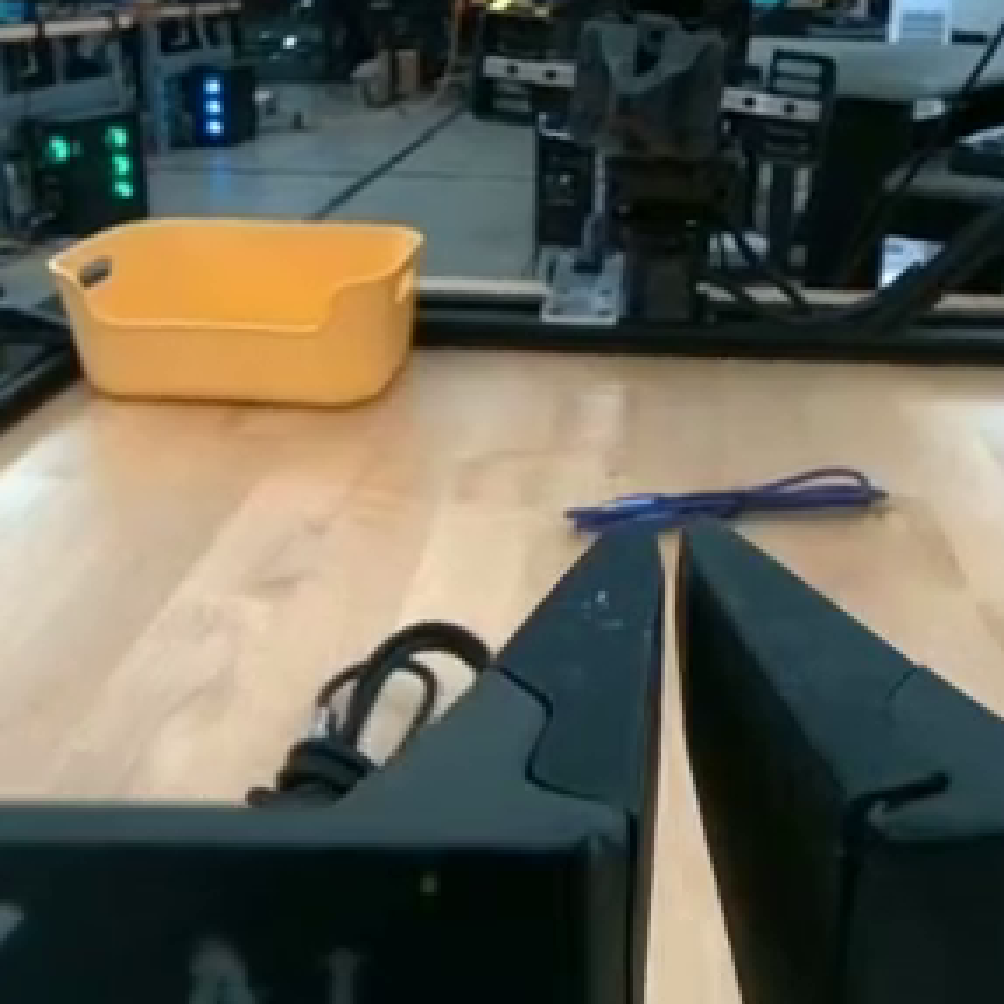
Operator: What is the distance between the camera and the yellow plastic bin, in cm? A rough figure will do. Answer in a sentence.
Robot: The photo places the yellow plastic bin at a depth of 64 centimeters.
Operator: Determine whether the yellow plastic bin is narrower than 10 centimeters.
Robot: nope
